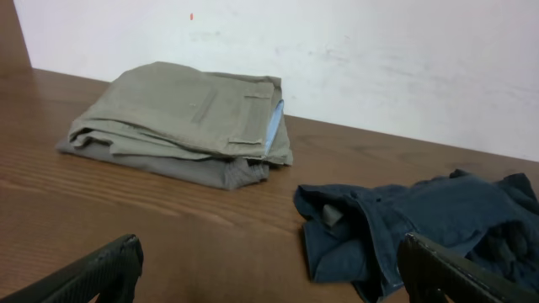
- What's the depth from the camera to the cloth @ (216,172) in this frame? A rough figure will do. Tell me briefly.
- The camera is 37 cm from the cloth @ (216,172).
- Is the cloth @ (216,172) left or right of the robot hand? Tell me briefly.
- Left, judging by the image.
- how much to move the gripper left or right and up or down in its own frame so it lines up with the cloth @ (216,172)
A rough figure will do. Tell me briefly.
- It's 8 cm to the left and 12 cm down.
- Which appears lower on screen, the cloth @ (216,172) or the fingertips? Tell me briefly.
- The fingertips are lower in the 2D image.
